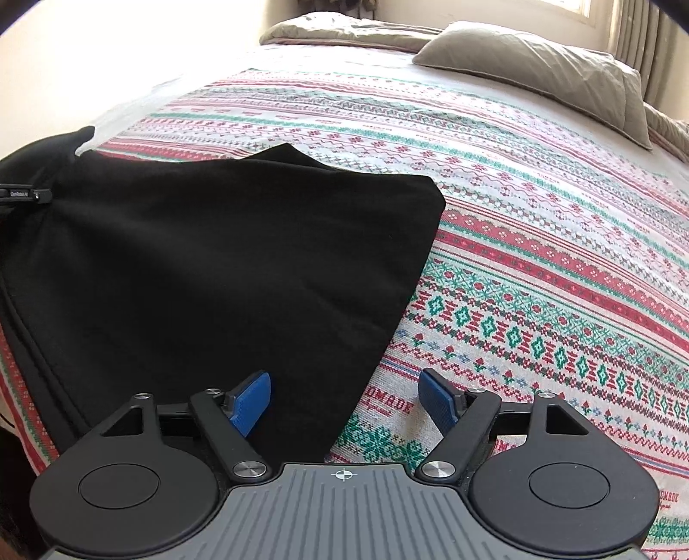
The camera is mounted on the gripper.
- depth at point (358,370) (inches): 6.3
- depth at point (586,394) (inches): 5.7
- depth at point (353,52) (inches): 29.5
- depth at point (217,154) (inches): 12.7
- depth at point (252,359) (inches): 5.8
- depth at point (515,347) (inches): 6.6
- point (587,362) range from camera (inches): 6.2
